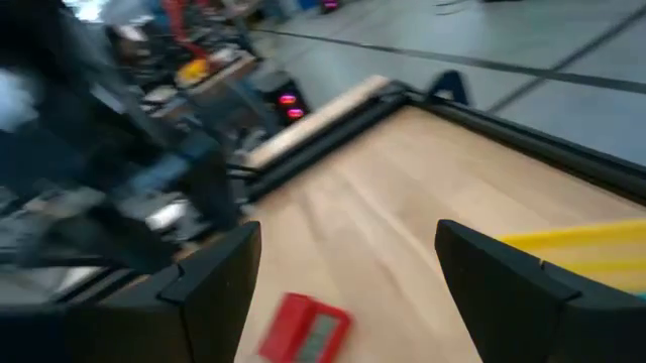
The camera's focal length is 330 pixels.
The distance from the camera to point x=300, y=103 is 243.4 cm.
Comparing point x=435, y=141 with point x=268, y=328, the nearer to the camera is point x=268, y=328.
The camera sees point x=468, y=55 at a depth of 243.3 cm.
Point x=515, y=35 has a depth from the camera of 233.8 cm.
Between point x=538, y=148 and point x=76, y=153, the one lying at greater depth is point x=538, y=148.
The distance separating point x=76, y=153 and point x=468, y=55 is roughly 272.5 cm.
